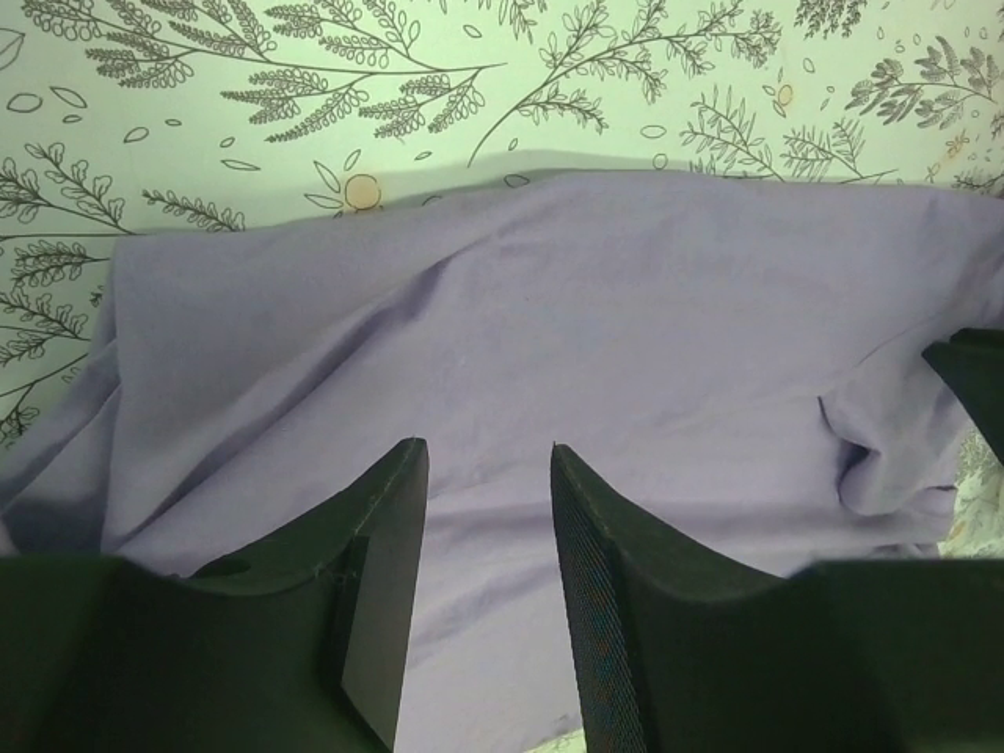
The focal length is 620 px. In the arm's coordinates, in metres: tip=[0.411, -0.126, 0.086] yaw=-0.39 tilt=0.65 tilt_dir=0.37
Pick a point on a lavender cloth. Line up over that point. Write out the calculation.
Lavender cloth: at (709, 333)
Going straight down, the gripper lands at: (392, 364)
Error right in the picture ≈ 0.143 m
Error up in the picture ≈ -0.015 m (as if seen from straight overhead; perspective puts the point's pixel above the landing spot)
Picture right, in the arm's axes = (cos(yaw), sin(yaw)) = (cos(-0.39), sin(-0.39)) = (0.925, -0.380)
Picture up, in the arm's axes = (-sin(yaw), cos(yaw)) = (0.380, 0.925)
Move = error right × picture right + error up × picture up = 0.143 × (0.925, -0.380) + (-0.015) × (0.380, 0.925) = (0.127, -0.068) m
Target = tip + move = (0.411, -0.126) + (0.127, -0.068) = (0.538, -0.194) m
Length of the move = √(0.127² + (-0.068)²) = 0.144 m
Lined up to begin with (within 0.02 m)? 0.144 ≥ 0.02, so no
